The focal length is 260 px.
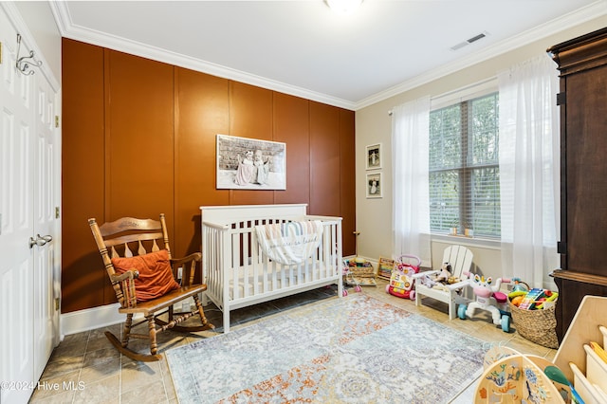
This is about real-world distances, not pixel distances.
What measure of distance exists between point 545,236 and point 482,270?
2.23 feet

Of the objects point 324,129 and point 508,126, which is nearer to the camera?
point 508,126

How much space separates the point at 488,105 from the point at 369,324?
2525 mm

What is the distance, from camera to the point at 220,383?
5.20ft

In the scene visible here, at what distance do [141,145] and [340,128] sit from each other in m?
2.69

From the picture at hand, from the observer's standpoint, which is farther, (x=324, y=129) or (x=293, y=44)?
(x=324, y=129)

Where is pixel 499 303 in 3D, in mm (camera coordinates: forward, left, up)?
(2428, -1805, -931)

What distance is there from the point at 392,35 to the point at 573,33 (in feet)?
4.76

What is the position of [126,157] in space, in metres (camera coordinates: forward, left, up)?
(2.48, 1.66, 0.41)

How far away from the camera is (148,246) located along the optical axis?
2.57 metres

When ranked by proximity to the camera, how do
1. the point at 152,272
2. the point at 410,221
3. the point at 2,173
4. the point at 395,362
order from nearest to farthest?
the point at 2,173 → the point at 395,362 → the point at 152,272 → the point at 410,221

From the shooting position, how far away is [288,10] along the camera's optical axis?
2.07m

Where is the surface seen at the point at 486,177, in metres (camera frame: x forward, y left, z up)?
(2.77, -1.92, 0.25)

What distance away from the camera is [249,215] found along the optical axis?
10.3 ft

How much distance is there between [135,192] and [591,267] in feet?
10.6

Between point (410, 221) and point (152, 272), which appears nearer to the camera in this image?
point (152, 272)

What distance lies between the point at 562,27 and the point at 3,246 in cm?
402

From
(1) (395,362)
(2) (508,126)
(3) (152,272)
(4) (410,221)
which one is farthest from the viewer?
(4) (410,221)

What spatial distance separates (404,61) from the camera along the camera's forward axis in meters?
2.88

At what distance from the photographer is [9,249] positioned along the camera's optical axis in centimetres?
123

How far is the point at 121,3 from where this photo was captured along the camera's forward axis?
1.97 meters

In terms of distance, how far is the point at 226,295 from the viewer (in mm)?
2217

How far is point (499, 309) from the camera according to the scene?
239cm
